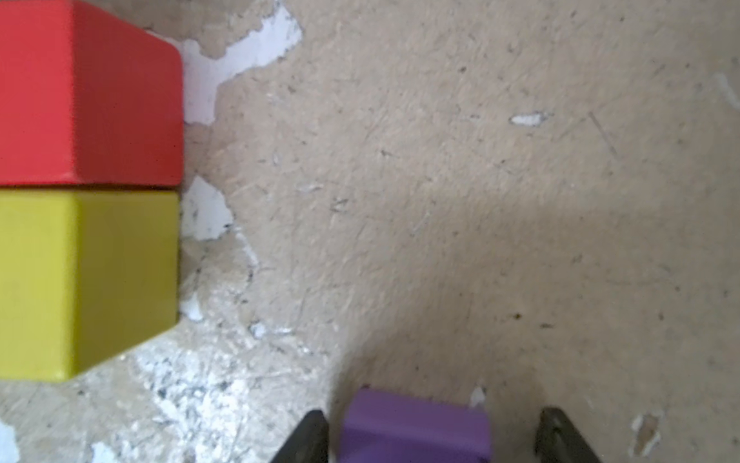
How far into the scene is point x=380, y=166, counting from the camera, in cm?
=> approximately 10.0 cm
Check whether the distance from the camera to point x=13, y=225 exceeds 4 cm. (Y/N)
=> Y
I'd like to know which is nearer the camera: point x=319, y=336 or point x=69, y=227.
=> point x=69, y=227
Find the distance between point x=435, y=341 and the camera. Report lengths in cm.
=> approximately 10.1 cm
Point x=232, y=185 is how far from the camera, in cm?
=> approximately 10.7 cm
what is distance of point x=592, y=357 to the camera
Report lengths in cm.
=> approximately 9.5 cm
